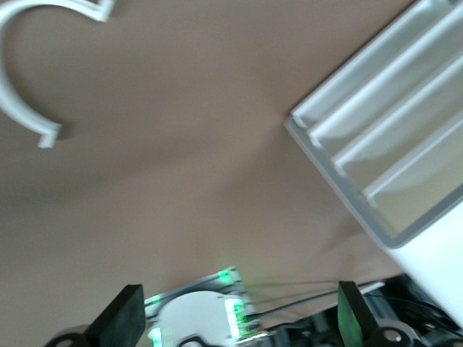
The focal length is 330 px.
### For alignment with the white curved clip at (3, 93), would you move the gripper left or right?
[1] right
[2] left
[2]

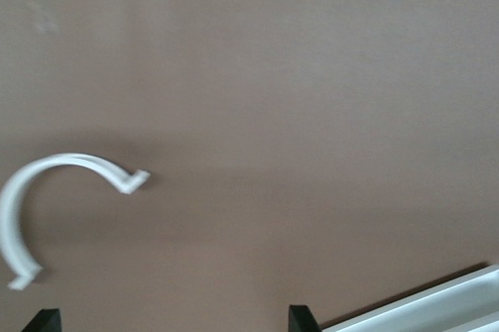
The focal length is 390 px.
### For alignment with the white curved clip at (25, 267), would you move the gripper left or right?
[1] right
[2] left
[2]

